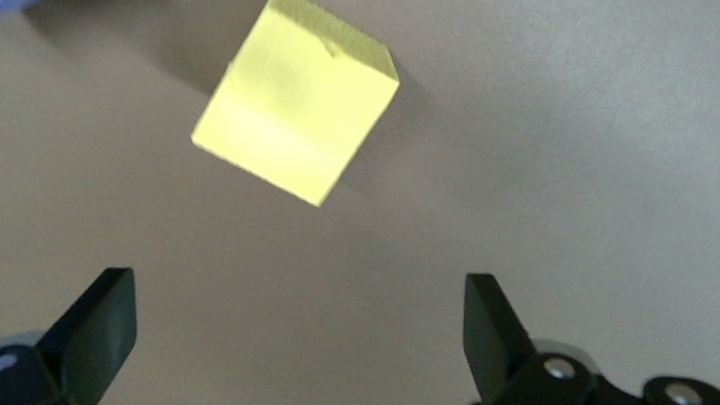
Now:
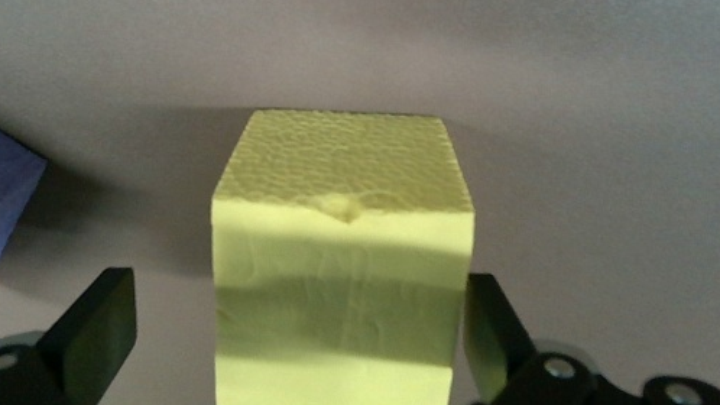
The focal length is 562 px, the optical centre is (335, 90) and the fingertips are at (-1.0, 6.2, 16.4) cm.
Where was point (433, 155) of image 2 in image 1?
[380, 55]
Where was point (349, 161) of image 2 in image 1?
[336, 33]
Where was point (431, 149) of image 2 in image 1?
[380, 53]
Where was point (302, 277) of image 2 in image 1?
[292, 74]
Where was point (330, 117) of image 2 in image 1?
[324, 12]
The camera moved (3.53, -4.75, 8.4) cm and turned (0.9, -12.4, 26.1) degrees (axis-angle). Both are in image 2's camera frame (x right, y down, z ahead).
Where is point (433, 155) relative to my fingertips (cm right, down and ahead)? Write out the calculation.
Same point in image 1: (380, 55)
Lens distortion: small
Corrected for the turn = (380, 55) rotated by (-0.9, 12.4, -26.1) degrees = (483, 18)
Shift in y = 18 - 155 = -137 px
Pixels from centre = 18 - 90 = -72 px
Depth = (focal length * move down - pixels from centre * move ahead) / shift = (562 * (-4.75) - (-72) * 8.4) / (-137) = (-2669.5 - (-604.8)) / (-137) = -2064.7 / (-137) = 15.1 cm
Right of the camera = (x - centre x) * depth / focal length = (433 - 335) * 15.1 / 562 = 2.6 cm
Down from the camera = (y - centre y) * depth / focal length = (155 - 90) * 15.1 / 562 = 1.7 cm
Offset = (right, down, depth) - fingertips = (2.6, 1.7, 15.1) - (-1.0, 6.2, 16.4) = (3.6, -4.5, -1.3) cm
Would the fingertips close on that exact spot? no
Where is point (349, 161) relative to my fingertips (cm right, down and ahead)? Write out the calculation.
Same point in image 1: (336, 33)
Lens distortion: small
Corrected for the turn = (336, 33) rotated by (-0.9, 12.4, -26.1) degrees = (431, 18)
Shift in y = 18 - 161 = -143 px
Pixels from centre = 18 - 90 = -72 px
Depth = (focal length * move down - pixels from centre * move ahead) / shift = (562 * (-4.75) - (-72) * 8.4) / (-143) = (-2669.5 - (-604.8)) / (-143) = -2064.7 / (-143) = 14.4 cm
Right of the camera = (x - centre x) * depth / focal length = (349 - 335) * 14.4 / 562 = 0.4 cm
Down from the camera = (y - centre y) * depth / focal length = (161 - 90) * 14.4 / 562 = 1.8 cm
Offset = (right, down, depth) - fingertips = (0.4, 1.8, 14.4) - (-1.0, 6.2, 16.4) = (1.4, -4.4, -2.0) cm
Would the fingertips close on that exact spot? no
